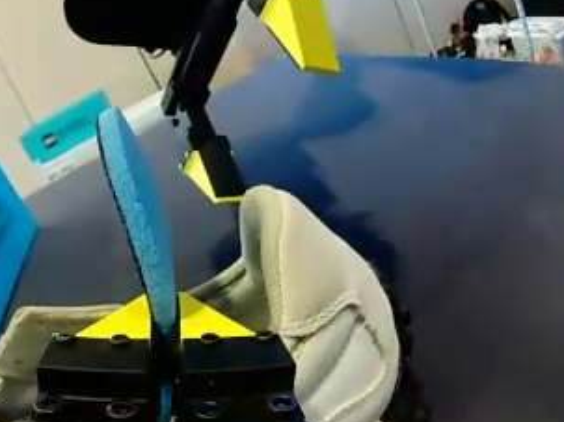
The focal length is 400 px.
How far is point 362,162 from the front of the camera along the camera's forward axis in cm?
36.5

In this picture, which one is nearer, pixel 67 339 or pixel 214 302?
pixel 67 339

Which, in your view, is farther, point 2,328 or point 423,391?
point 2,328

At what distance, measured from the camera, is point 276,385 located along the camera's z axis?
8.4 cm

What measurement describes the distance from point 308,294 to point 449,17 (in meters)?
2.908

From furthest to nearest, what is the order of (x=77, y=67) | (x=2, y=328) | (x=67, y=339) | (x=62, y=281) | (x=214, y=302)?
(x=77, y=67), (x=62, y=281), (x=2, y=328), (x=214, y=302), (x=67, y=339)

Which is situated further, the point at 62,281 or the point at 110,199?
the point at 110,199

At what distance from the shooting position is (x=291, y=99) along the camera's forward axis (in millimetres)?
621

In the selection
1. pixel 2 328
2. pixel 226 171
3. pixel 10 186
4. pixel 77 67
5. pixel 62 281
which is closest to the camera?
pixel 226 171

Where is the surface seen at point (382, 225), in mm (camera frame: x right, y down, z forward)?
(73, 12, 280)

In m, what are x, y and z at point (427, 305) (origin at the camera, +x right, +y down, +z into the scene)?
(0.083, 0.054, 0.206)

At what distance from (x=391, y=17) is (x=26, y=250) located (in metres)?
2.473

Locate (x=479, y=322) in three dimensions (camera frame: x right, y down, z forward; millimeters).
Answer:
(105, 60, 180)

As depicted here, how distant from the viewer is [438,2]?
232.8cm

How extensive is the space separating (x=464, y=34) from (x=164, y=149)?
2.329 metres

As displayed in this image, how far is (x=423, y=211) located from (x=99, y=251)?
0.340m

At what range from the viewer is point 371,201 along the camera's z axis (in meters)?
0.310

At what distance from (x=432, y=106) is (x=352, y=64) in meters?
0.295

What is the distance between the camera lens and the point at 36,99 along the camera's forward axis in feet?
6.051

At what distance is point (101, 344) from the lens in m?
0.082

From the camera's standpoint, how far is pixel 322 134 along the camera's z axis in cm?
45.4

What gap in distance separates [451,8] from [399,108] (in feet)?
8.429

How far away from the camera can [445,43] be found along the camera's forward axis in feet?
8.081
